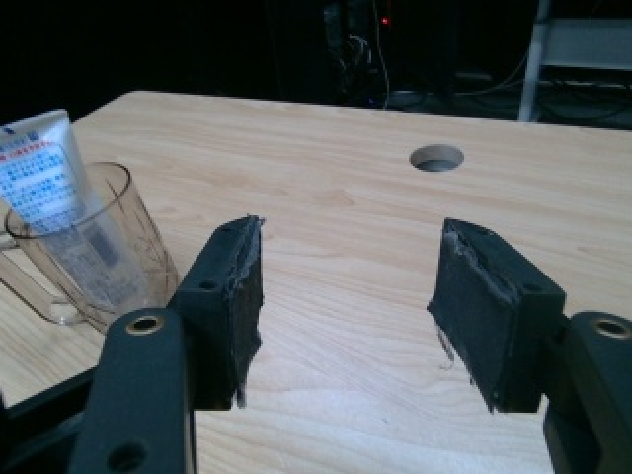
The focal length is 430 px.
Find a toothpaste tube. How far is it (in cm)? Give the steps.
Position in the image: (20, 157)
Edges: (0, 128), (143, 277)
Apparent size = √((143 − 0)² + (277 − 128)²) = 207 px
True size ≈ 11.5 cm
Distance from the camera = focal length × true size ÷ apparent size = 430 × 11.5 ÷ 207 = 23.9 cm
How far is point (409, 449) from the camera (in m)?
0.22
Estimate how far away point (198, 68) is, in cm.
149.4
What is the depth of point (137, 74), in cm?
123.9
